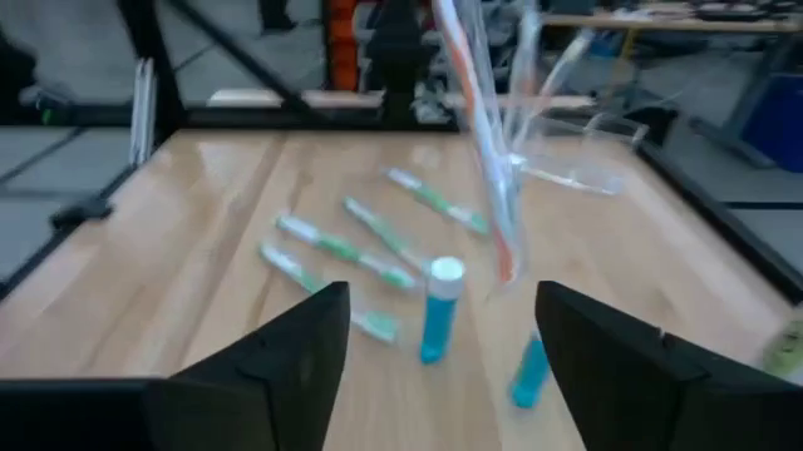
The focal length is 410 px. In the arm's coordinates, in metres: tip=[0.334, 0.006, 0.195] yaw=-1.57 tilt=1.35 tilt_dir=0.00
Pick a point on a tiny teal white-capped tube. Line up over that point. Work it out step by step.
Tiny teal white-capped tube: pixel (439, 307)
Where the gripper would land: below the image
Error right in the image ≈ 0.015 m
Error up in the image ≈ 0.123 m
Image right, in the arm's axes = (cos(yaw), sin(yaw)) = (cos(-1.57), sin(-1.57)) = (0.001, -1.000)
Image up, in the arm's axes = (-sin(yaw), cos(yaw)) = (1.000, 0.001)
Move = error right * image right + error up * image up = 0.015 * (0.001, -1.000) + 0.123 * (1.000, 0.001) = (0.123, -0.015) m
Target = tip + move = (0.334, 0.006) + (0.123, -0.015) = (0.457, -0.009) m
Distance to move = sqrt(0.123^2 + (-0.015)^2) = 0.124 m
Lined up to begin with (within 0.02 m)? 0.124 >= 0.02, so no
